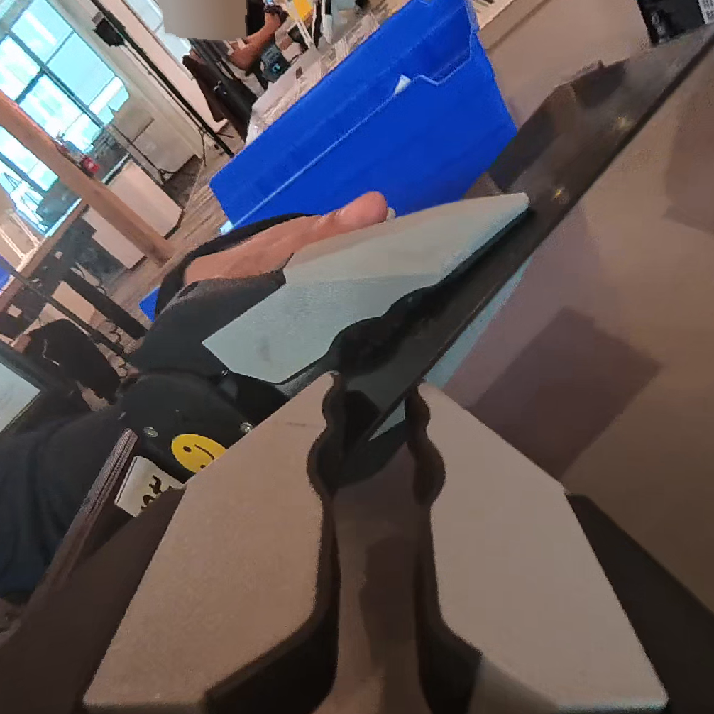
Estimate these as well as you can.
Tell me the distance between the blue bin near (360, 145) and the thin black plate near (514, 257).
The direct distance between the blue bin near (360, 145) and the thin black plate near (514, 257) works out to 0.228m.
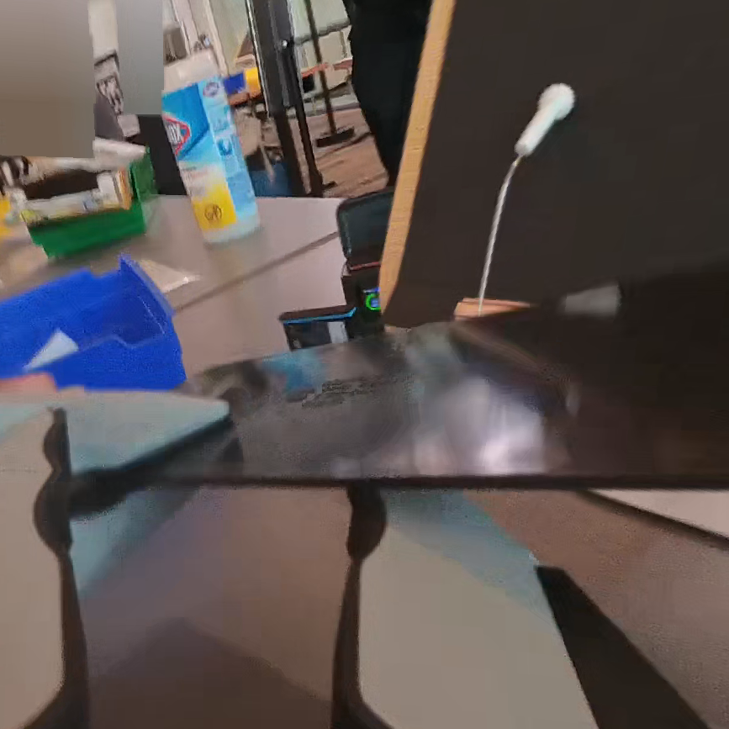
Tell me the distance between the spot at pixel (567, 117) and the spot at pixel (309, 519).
The direct distance between the spot at pixel (567, 117) and the spot at pixel (309, 519) works out to 0.199m.
